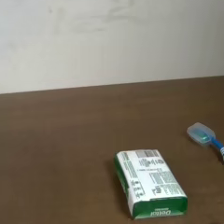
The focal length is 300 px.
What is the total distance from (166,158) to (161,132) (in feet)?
0.21

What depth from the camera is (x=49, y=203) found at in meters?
0.33

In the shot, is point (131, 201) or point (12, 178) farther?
point (12, 178)

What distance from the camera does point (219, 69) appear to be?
0.68 meters

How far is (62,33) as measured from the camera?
57.7 cm

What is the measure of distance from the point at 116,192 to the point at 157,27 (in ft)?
1.21

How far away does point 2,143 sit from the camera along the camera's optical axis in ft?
1.45

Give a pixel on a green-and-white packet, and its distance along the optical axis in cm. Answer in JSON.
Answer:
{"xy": [149, 183], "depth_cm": 32.6}

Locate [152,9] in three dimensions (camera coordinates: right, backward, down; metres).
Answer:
(0.073, -0.592, -0.191)

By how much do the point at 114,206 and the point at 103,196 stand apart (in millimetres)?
21

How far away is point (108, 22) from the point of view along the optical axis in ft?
1.92

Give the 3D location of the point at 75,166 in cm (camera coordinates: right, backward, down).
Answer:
(-4.9, -39.4, 7.2)

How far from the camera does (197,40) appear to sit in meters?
0.64

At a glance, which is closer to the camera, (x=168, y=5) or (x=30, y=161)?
(x=30, y=161)

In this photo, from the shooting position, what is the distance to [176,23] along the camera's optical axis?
2.011 feet

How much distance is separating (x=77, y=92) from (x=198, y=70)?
0.846 feet

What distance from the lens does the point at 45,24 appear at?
564mm

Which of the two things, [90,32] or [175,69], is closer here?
[90,32]
